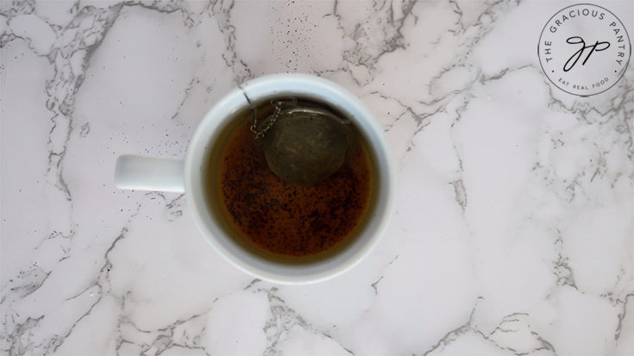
How far off is the tea infuser chain @ 273,118 from the mug handle @ 149,173?
Answer:
About 66 mm.
Along the viewing direction, how far away is the tea infuser chain?
Answer:
About 371 mm.
Give the depth of the mug handle relative to the camera.
Answer:
About 338 mm.
the white mug further than 600 mm from cam
Yes or no?
Answer:
No.
In this picture, how far from the camera is the spot at pixel 444,194?
Answer:
About 399 mm.
What's the depth of the spot at pixel 49,183 in this frame?
Answer:
About 406 mm.
Tell me the distance from the viewpoint to the spot at pixel 190,31.
Answer:
About 405 mm.
